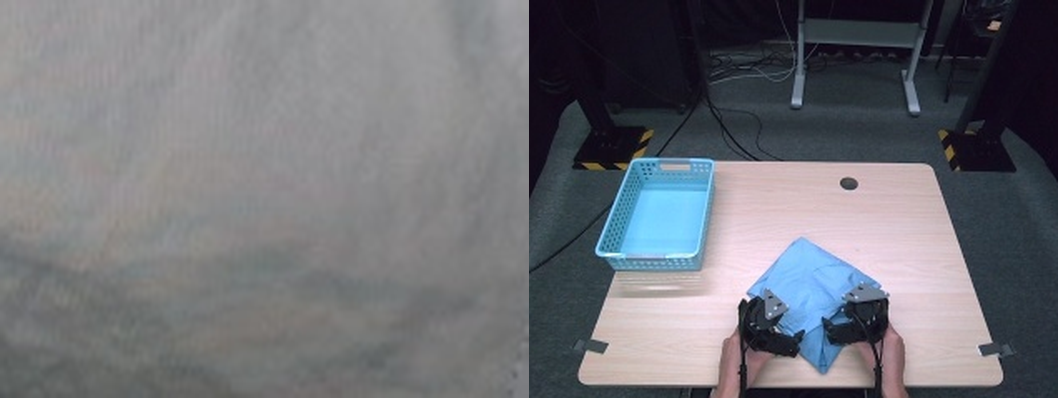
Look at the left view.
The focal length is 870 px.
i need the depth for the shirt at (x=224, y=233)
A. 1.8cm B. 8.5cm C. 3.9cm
B
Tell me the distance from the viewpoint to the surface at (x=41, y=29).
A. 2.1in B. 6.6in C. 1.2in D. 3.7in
D
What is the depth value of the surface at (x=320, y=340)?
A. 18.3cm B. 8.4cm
B
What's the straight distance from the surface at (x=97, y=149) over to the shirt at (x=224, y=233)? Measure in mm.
16mm.
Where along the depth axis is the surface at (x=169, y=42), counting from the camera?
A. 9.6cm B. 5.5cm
A
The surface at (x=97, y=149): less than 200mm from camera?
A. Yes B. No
A
